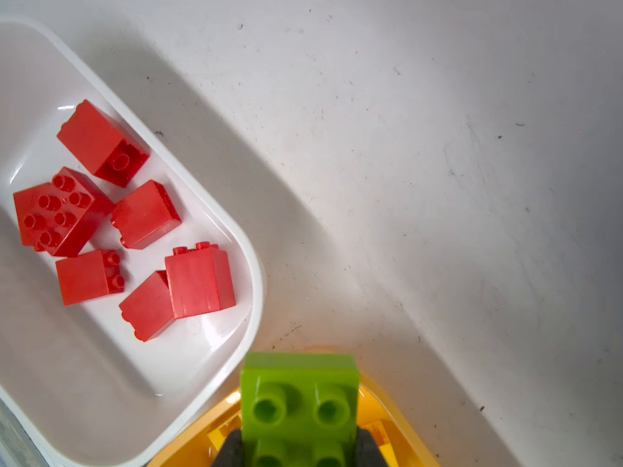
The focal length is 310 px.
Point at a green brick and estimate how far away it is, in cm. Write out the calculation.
Position in the image: (297, 389)
Endpoints: (245, 450), (353, 450)
Size in the image = 353 - 245 = 108 px
Physical size ≈ 2.9 cm
Depth = focal length × physical size / size in the image = 310 × 2.9 / 108 = 8.3 cm
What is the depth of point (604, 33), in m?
0.198
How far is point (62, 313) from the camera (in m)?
0.239
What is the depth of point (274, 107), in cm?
22.5
